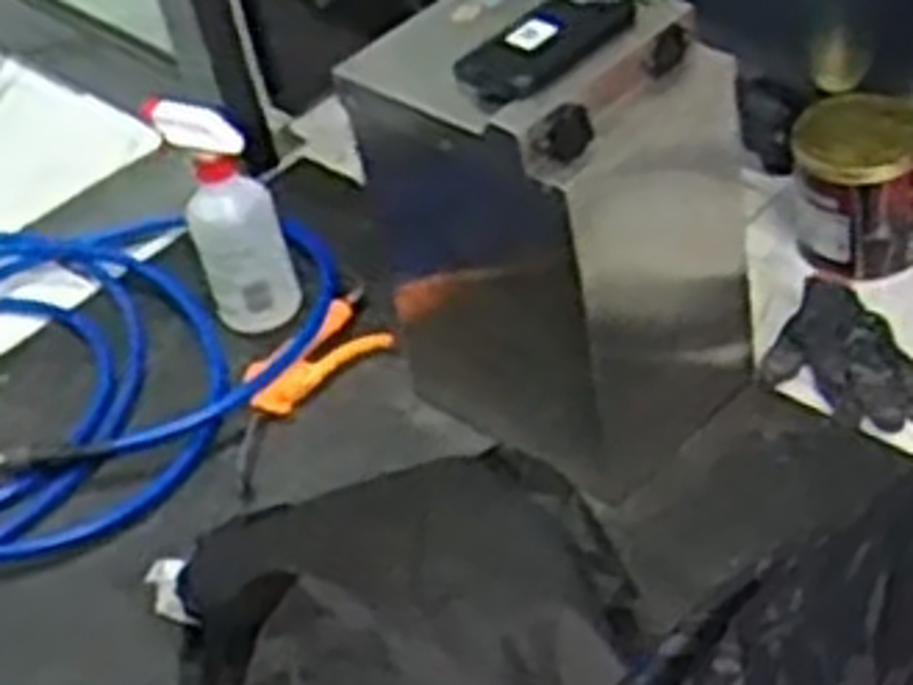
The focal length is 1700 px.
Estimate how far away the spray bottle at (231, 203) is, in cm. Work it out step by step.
Endpoints: (185, 103), (272, 332)
Real size ≈ 21.4 cm
Size in the image = √((272 − 185)² + (332 − 103)²) = 245 px
Depth = focal length × real size / size in the image = 1700 × 21.4 / 245 = 148.5 cm
